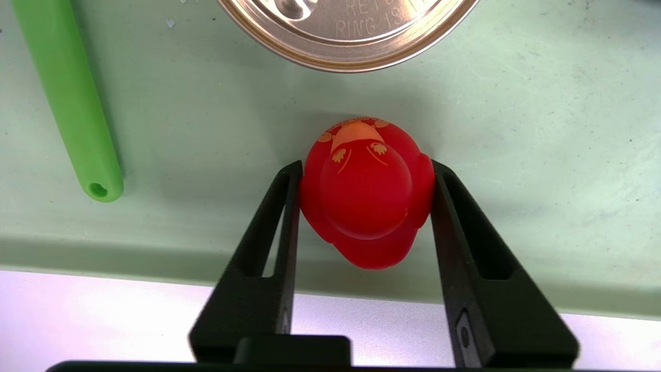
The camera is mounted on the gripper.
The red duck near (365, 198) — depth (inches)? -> 3.8 inches
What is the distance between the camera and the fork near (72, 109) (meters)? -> 0.102 meters
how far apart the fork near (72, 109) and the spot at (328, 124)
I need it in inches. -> 3.1 inches
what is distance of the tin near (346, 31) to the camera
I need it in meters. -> 0.071 meters
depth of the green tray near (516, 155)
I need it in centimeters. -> 12.0 centimeters
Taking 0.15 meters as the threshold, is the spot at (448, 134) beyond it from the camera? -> no
